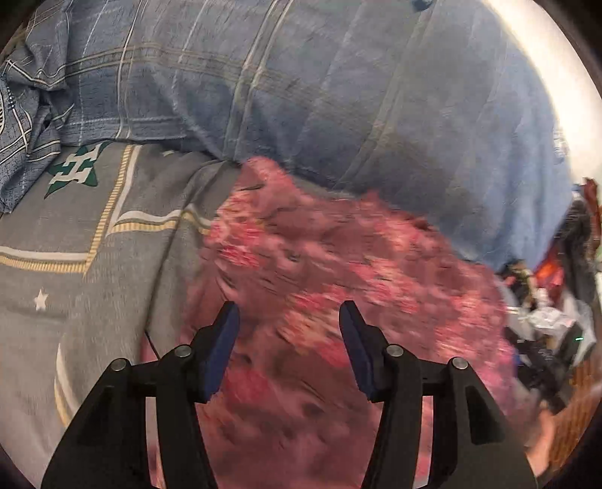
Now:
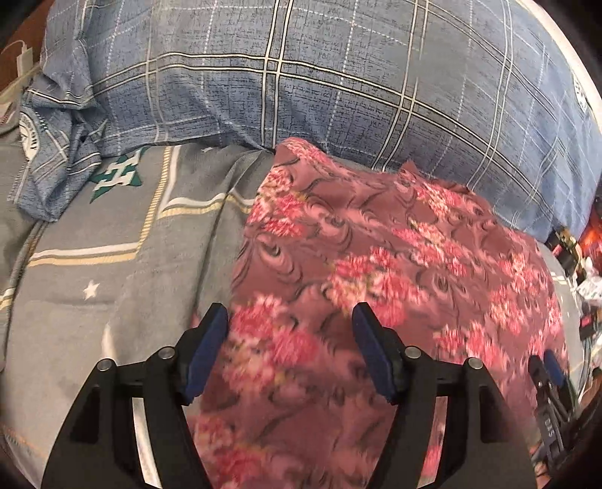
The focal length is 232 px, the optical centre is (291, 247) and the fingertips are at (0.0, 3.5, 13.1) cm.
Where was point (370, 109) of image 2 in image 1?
[340, 134]
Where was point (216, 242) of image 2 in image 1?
[168, 265]
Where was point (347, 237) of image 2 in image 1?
[304, 272]
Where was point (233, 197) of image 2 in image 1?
[190, 214]
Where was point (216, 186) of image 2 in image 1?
[174, 198]
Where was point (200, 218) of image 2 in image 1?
[154, 236]
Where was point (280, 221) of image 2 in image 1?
[238, 248]
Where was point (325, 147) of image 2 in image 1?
[288, 166]
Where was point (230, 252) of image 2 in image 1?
[183, 277]
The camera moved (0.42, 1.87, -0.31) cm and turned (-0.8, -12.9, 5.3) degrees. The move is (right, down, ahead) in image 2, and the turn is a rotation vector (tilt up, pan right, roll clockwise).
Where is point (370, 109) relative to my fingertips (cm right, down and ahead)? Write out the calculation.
Match in image 1: (340, 134)
Lens distortion: too large to triangulate
Depth by eye ≈ 21.6 cm
Right of the camera ≈ 8.9 cm
Down from the camera ≈ -15.6 cm
Offset = (right, down, depth) − fingertips = (8.9, -15.6, 21.6) − (0.0, 3.5, 13.1) = (8.9, -19.1, 8.5) cm
Between the fingers? no
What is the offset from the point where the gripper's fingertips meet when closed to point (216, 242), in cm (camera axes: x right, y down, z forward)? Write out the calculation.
Match in image 1: (168, 265)
Lens distortion: too large to triangulate
Depth by eye ≈ 15.6 cm
Right of the camera ≈ -5.2 cm
Down from the camera ≈ -0.4 cm
Offset = (right, down, depth) − fingertips = (-5.2, -0.4, 15.6) − (0.0, 3.5, 13.1) = (-5.2, -3.9, 2.5) cm
Between the fingers? no
